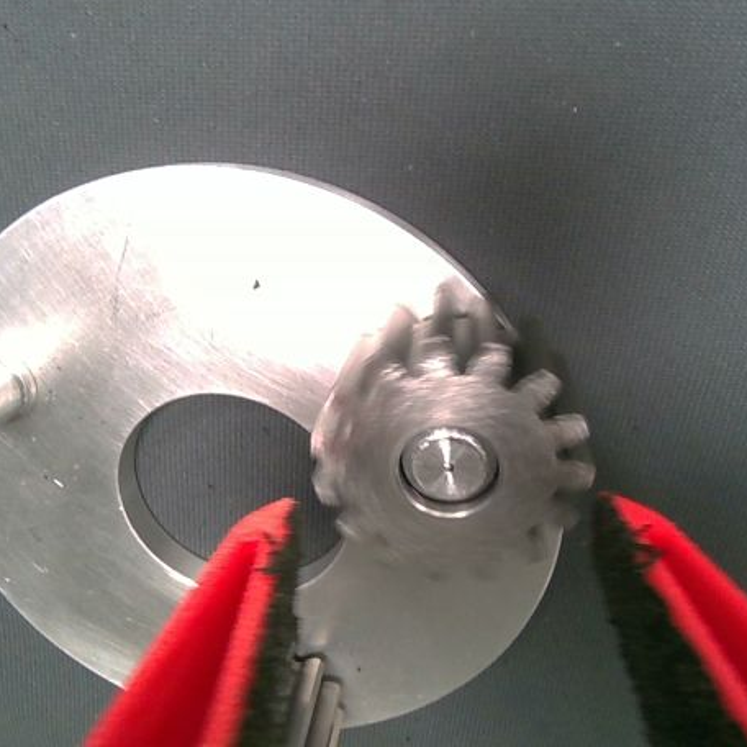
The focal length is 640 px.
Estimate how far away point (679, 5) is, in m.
0.10
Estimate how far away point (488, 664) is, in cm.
14.1
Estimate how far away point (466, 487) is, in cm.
9.8
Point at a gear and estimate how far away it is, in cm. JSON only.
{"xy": [446, 469], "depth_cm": 9.7}
